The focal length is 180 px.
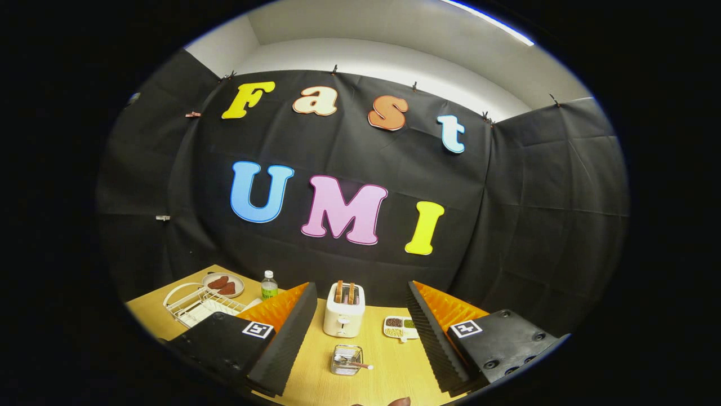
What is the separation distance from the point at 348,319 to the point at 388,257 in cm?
44.8

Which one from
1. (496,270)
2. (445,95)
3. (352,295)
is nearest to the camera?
(352,295)

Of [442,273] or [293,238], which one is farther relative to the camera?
[442,273]

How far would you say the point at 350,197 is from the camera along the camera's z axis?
809 mm

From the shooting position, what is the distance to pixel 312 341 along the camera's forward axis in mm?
409

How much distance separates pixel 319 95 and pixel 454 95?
84.6 cm

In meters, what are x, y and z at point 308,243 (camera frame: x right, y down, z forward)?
(-0.255, 0.172, 0.788)

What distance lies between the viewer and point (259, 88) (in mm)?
710

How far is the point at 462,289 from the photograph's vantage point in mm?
864

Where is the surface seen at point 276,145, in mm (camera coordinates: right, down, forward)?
(-419, -349, 750)

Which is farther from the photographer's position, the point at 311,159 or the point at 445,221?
the point at 445,221

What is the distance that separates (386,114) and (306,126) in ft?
1.322

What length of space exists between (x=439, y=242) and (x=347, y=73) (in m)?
1.191

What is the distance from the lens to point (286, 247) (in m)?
0.772

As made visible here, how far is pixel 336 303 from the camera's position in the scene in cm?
48.4

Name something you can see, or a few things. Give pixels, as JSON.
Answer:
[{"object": "rack", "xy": [197, 307]}, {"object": "table", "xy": [388, 372]}]

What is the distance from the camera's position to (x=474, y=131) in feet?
2.927

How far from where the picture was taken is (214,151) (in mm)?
690
